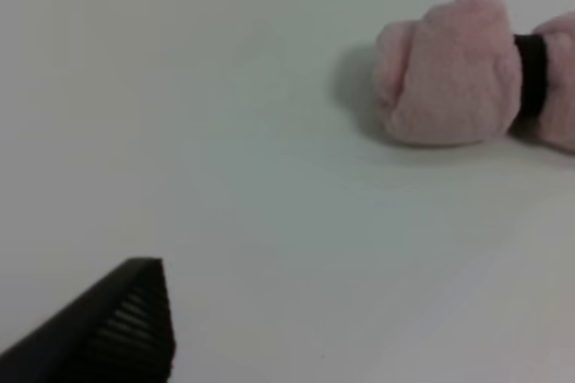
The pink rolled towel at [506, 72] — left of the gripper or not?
no
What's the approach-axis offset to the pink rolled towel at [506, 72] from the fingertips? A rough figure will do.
around 13 inches
